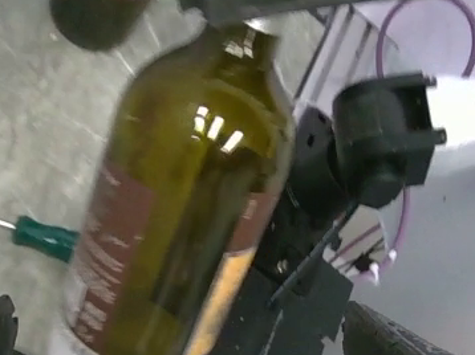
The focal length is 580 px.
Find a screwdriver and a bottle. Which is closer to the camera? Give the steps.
Screwdriver: pixel (39, 236), depth ≈ 38.5 cm
Bottle: pixel (195, 163), depth ≈ 20.2 cm
Depths: 20.2 < 38.5
Closer: bottle
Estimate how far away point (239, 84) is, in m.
0.20
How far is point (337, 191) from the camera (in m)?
0.47
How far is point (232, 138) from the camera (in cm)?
20.2
